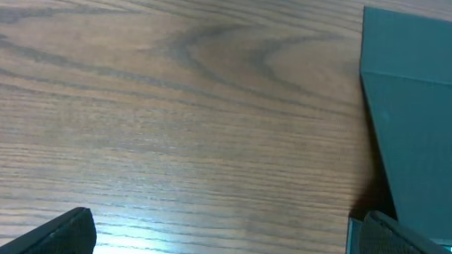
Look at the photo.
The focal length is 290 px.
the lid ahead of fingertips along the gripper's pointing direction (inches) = 10.6
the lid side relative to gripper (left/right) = right
